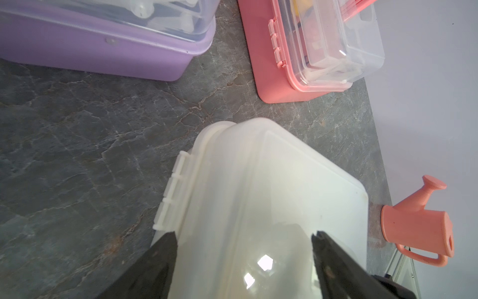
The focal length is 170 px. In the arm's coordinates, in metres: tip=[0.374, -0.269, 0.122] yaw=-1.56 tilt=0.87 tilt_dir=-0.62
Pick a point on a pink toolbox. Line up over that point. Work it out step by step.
Pink toolbox: pixel (312, 52)
Spot straight below the gripper: (241, 242)
Gap right in the image ≈ 0.107 m
Gap up in the image ≈ 0.170 m
Image right, in the arm's axes = (cos(yaw), sin(yaw)) = (cos(-1.56), sin(-1.56)) = (0.011, -1.000)
Image up, in the arm's axes = (-sin(yaw), cos(yaw)) = (1.000, 0.011)
Move = gap right × image right + gap up × image up = 0.107 × (0.011, -1.000) + 0.170 × (1.000, 0.011) = (0.171, -0.105) m
Target = tip + move = (0.374, -0.269) + (0.171, -0.105) = (0.545, -0.374) m
Length of the move = √(0.171² + (-0.105)²) = 0.201 m
Lined up to begin with (within 0.02 m)? 0.201 ≥ 0.02, so no
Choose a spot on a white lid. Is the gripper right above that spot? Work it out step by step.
White lid: pixel (181, 19)
Spot straight below the gripper: (241, 242)
Gap right in the image ≈ -0.037 m
Gap up in the image ≈ 0.137 m
Image right, in the arm's axes = (cos(yaw), sin(yaw)) = (cos(-1.56), sin(-1.56)) = (0.011, -1.000)
Image up, in the arm's axes = (-sin(yaw), cos(yaw)) = (1.000, 0.011)
Move = gap right × image right + gap up × image up = -0.037 × (0.011, -1.000) + 0.137 × (1.000, 0.011) = (0.137, 0.039) m
Target = tip + move = (0.374, -0.269) + (0.137, 0.039) = (0.511, -0.230) m
Length of the move = √(0.137² + 0.039²) = 0.142 m
Lined up (within 0.02 m)? 0.142 ≥ 0.02, so no
